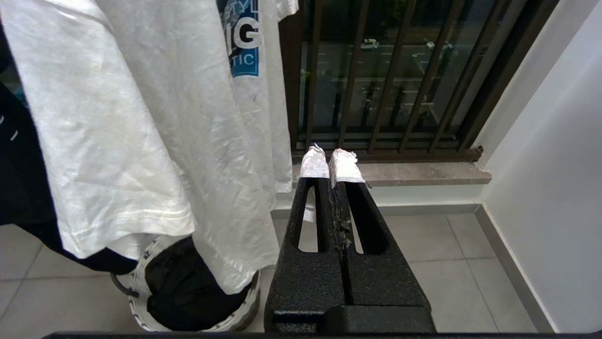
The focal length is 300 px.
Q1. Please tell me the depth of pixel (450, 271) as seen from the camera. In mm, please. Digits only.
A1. 1176

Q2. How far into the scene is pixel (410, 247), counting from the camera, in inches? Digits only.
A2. 48.8

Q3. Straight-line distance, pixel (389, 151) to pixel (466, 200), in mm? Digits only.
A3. 430

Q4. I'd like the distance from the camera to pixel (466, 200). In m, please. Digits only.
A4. 1.304

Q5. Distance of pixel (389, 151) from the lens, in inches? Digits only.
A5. 47.4

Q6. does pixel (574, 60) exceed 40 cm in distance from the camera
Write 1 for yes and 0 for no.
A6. 1

